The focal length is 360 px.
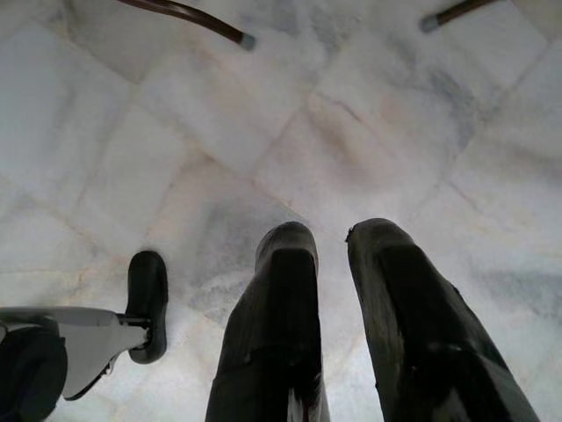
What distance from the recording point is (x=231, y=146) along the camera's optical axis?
2.191 ft

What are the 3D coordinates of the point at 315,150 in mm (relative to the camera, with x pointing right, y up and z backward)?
(66, 107, -661)

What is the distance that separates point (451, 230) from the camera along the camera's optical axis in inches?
25.58

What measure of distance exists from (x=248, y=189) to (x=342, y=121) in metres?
0.219

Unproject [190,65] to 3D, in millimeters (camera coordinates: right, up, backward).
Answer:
(-175, 274, -672)

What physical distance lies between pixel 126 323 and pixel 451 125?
2.150 feet

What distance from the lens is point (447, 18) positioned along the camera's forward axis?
24.31 inches

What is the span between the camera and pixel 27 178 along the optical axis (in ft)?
2.248

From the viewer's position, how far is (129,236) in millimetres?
675

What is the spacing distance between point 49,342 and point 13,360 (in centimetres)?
4.0

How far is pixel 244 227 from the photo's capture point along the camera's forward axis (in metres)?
0.665

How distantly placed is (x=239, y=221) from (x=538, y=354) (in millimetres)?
612

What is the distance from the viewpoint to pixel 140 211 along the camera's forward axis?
0.675m

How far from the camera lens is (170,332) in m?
0.672

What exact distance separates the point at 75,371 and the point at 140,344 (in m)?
0.200

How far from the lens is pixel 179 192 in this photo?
2.203 ft

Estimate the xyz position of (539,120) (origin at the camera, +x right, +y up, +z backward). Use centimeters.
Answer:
(48.4, 16.4, -64.8)

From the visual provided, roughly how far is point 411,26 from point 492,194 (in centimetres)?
35.0
